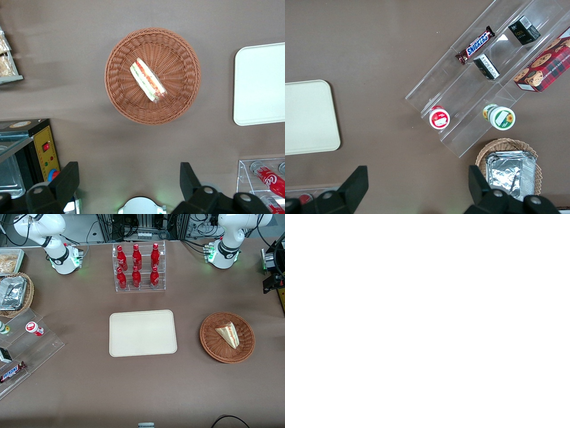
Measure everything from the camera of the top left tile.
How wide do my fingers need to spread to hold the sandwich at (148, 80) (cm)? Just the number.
5.2

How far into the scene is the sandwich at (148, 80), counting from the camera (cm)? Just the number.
49.4

